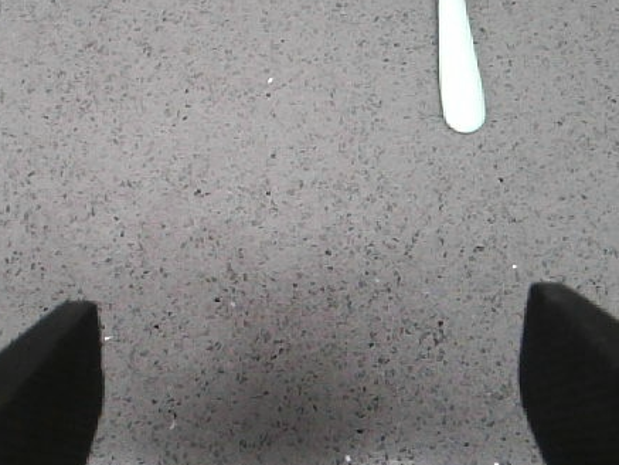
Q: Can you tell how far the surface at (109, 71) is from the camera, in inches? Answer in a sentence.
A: The distance from the camera to the surface at (109, 71) is 14 in.
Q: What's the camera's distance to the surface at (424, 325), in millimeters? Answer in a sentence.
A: The estimated depth of the surface at (424, 325) from the camera is 330 mm.
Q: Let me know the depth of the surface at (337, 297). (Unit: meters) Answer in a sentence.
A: The range from the camera to the surface at (337, 297) is 0.33 m.
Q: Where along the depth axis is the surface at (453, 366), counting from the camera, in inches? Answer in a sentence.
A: The camera is separated from the surface at (453, 366) by 13 in.
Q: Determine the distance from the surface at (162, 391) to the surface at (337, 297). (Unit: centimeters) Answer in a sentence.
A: The vector from the surface at (162, 391) to the surface at (337, 297) has a length of 9 cm.
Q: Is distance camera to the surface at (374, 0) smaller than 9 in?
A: no
